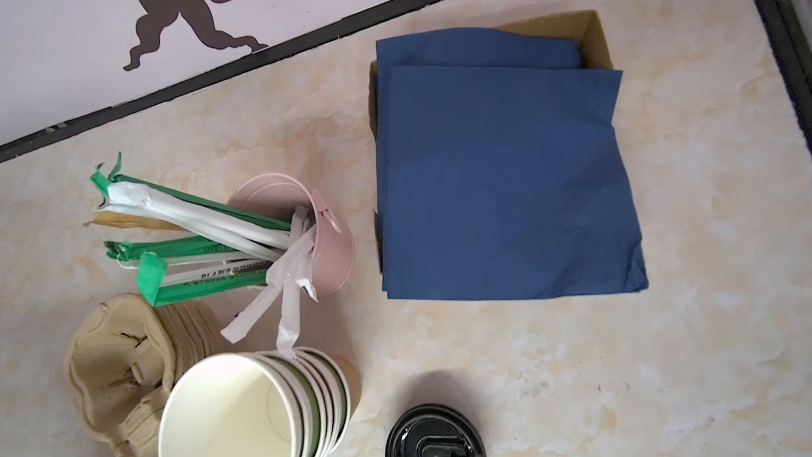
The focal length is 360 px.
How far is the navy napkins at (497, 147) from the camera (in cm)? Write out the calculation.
Actual span ~ 24.0 cm
Edges: (482, 28), (517, 300)
Span in the image = sqrt((517 - 482)**2 + (300 - 28)**2) = 274 px
Distance from the camera = focal length * actual span / span in the image = 360 * 24.0 / 274 = 31.5 cm
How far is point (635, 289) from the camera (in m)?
0.265
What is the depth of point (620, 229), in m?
0.280
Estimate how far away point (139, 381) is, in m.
0.343
